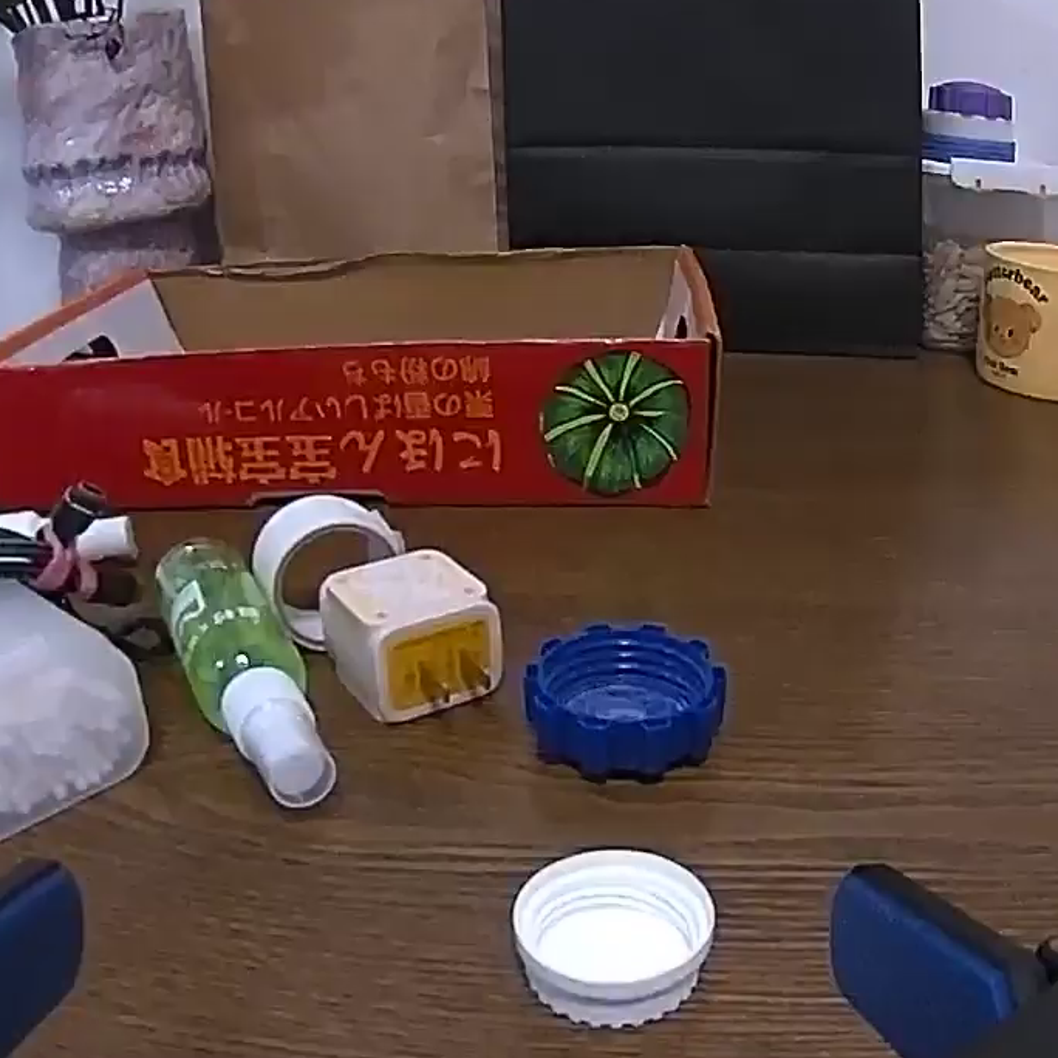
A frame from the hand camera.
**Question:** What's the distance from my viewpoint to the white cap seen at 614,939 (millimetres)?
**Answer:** 224 mm.

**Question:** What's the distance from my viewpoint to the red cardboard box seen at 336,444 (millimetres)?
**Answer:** 469 mm.

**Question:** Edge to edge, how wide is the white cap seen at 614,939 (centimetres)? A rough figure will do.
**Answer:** 4 cm.

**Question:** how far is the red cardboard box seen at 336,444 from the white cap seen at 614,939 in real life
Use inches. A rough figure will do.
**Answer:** 11 in.

